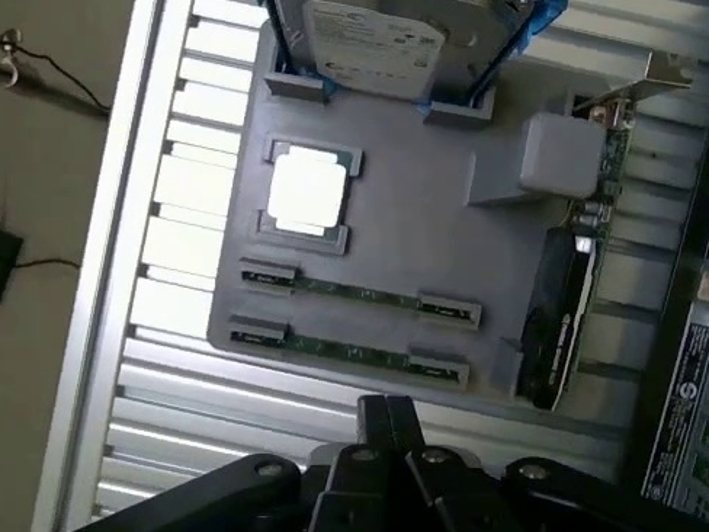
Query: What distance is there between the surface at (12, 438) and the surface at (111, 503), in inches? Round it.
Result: 42 inches
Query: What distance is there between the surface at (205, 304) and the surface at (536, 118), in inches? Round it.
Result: 9 inches
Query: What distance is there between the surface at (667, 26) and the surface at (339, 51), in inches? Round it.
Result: 9 inches
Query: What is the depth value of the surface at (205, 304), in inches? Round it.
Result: 14 inches
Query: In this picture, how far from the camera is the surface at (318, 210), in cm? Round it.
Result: 34 centimetres
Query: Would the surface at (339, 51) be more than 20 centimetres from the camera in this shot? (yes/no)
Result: Yes
